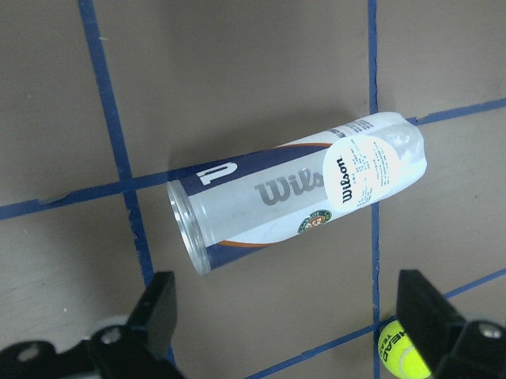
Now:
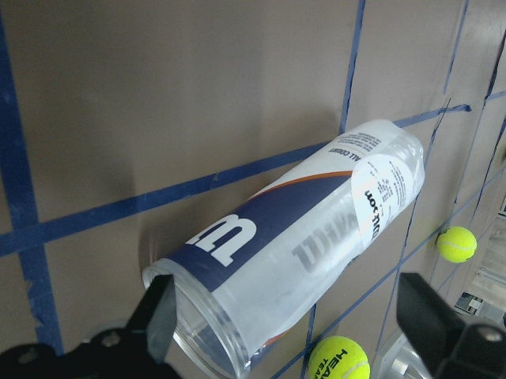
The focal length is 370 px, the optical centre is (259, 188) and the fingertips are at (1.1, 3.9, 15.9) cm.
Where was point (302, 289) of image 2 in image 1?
[258, 215]
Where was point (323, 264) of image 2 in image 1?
[282, 203]
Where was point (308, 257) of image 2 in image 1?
[268, 193]
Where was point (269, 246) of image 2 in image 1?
[239, 180]
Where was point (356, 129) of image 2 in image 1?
[363, 118]
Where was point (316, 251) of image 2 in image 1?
[276, 192]
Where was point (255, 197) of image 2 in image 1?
[251, 153]
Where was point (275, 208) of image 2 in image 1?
[257, 159]
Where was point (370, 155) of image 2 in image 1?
[355, 135]
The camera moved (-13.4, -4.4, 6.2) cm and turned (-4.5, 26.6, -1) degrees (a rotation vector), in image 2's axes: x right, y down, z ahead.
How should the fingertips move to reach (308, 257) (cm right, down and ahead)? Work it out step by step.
Same point in image 1: (268, 193)
Lens distortion: small
Without the rotation = (268, 193) rotated by (4.5, -26.6, 1) degrees = (85, 161)
Parallax in x = 85 - 308 = -223 px
Pixels from centre = 85 - 259 = -174 px
Depth = (focal length * move right - pixels from centre * move ahead) / parallax = (370 * (-13.4) - (-174) * 6.2) / (-223) = (-4958 - (-1078.8)) / (-223) = -3879.2 / (-223) = 17.4 cm
Right of the camera = (x - centre x) * depth / focal length = (308 - 259) * 17.4 / 370 = 2.3 cm
Down from the camera = (y - centre y) * depth / focal length = (257 - 188) * 17.4 / 370 = 3.2 cm
From the fingertips = (right, down, depth) - fingertips = (2.3, 3.2, 17.4) - (1.1, 3.9, 15.9) = (1.2, -0.7, 1.5) cm
Would closing now pinch that exact spot? no
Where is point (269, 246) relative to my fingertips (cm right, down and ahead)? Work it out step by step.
Same point in image 1: (239, 180)
Lens distortion: small
Without the rotation = (239, 180) rotated by (4.5, -26.6, 1) degrees = (48, 145)
Parallax in x = 48 - 269 = -221 px
Pixels from centre = 48 - 259 = -211 px
Depth = (focal length * move right - pixels from centre * move ahead) / parallax = (370 * (-13.4) - (-211) * 6.2) / (-221) = (-4958 - (-1308.2)) / (-221) = -3649.8 / (-221) = 16.5 cm
Right of the camera = (x - centre x) * depth / focal length = (269 - 259) * 16.5 / 370 = 0.4 cm
Down from the camera = (y - centre y) * depth / focal length = (246 - 188) * 16.5 / 370 = 2.6 cm
From the fingertips = (right, down, depth) - fingertips = (0.4, 2.6, 16.5) - (1.1, 3.9, 15.9) = (-0.7, -1.3, 0.6) cm
Would closing now pinch that exact spot? maybe
